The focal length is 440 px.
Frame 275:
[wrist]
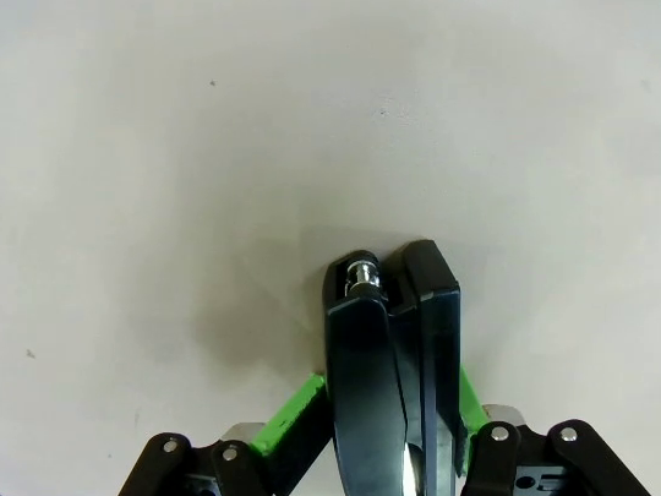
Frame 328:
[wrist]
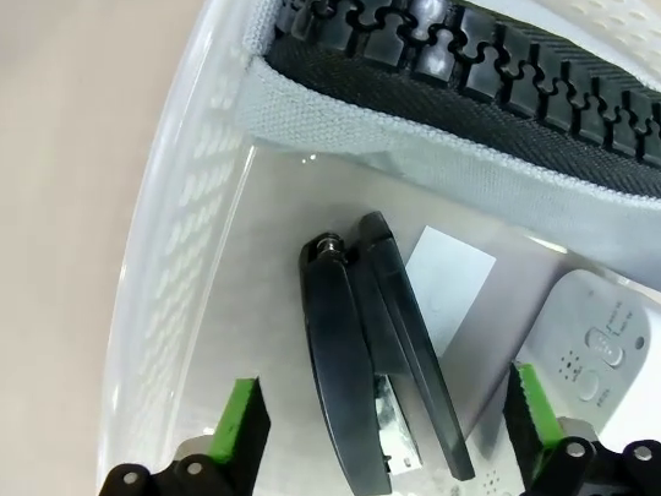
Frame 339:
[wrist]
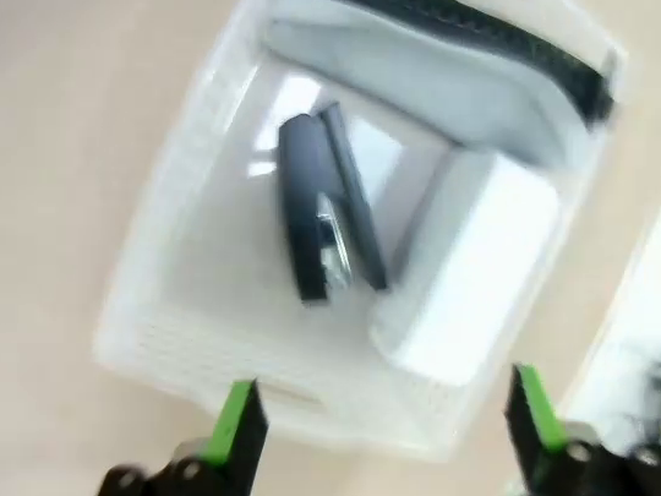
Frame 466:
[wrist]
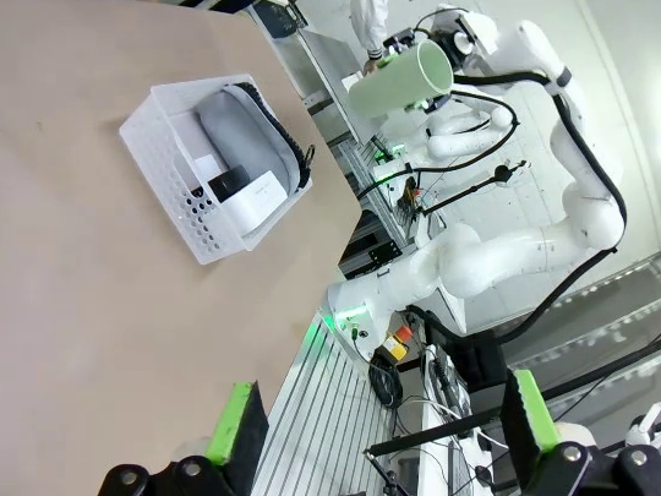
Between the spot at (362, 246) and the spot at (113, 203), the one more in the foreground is the spot at (113, 203).
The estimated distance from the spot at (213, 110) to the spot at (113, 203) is 248 mm.
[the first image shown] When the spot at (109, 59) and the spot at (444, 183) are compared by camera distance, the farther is the spot at (444, 183).
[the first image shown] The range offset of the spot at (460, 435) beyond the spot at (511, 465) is 27 mm.
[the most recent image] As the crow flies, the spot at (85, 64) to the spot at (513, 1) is 2730 mm.
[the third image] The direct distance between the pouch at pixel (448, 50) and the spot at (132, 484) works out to 198 mm.
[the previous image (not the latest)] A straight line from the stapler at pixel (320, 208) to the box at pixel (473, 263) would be 90 mm long.
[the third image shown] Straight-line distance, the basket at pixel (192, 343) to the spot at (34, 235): 126 mm.
